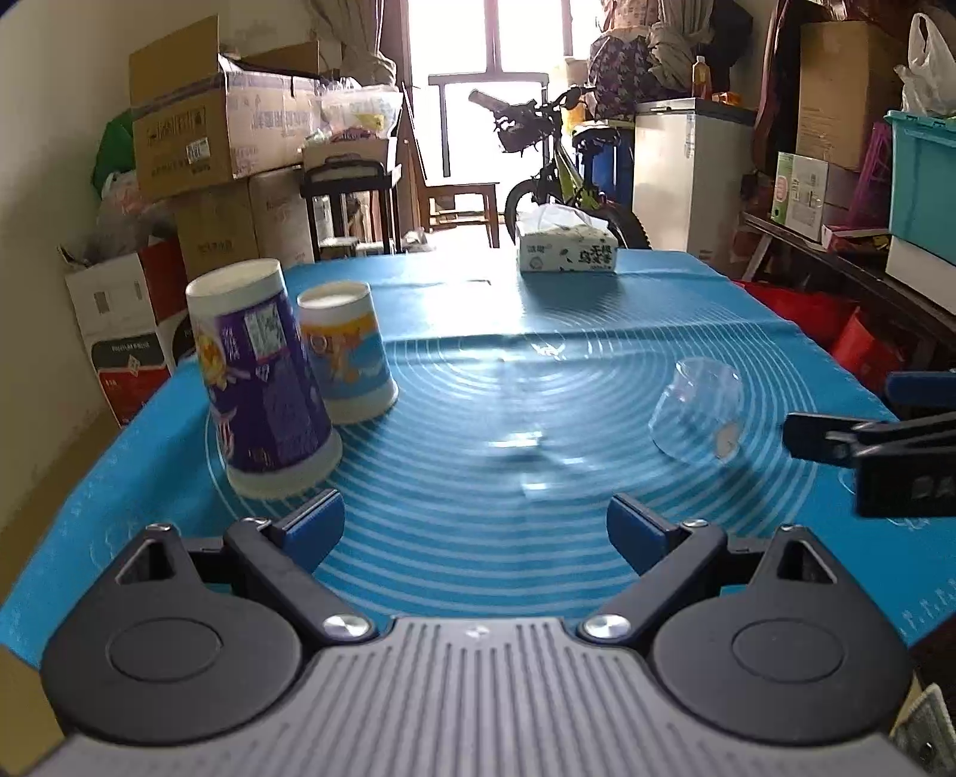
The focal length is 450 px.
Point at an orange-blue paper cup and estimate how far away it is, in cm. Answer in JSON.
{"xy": [347, 352], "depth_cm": 27.8}
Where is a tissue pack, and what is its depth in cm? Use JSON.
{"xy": [566, 247], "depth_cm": 55.0}
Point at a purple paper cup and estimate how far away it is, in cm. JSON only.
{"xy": [263, 382], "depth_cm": 20.8}
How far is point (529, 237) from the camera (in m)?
0.544
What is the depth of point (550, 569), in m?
0.193
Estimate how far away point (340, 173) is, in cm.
81.8
